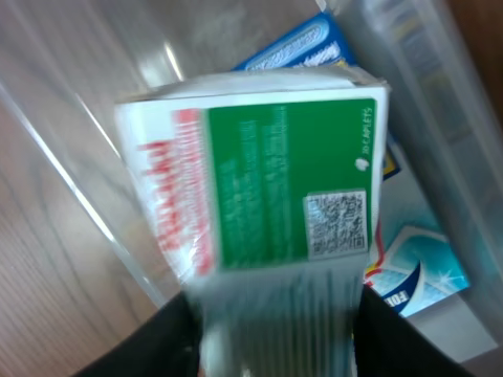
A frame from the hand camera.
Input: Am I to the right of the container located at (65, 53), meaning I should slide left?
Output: Yes.
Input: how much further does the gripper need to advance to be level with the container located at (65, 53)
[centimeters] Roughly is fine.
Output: Counting only the direction the gripper points, the container located at (65, 53) is ahead of the jaw tips by 14 centimeters.
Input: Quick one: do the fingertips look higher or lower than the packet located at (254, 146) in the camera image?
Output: In the camera image, the fingertips appear lower than the packet located at (254, 146).
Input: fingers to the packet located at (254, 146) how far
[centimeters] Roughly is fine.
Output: The Euclidean distance from the gripper fingertips to the packet located at (254, 146) is 5 centimeters.
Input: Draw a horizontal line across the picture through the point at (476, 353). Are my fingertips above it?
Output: Yes.
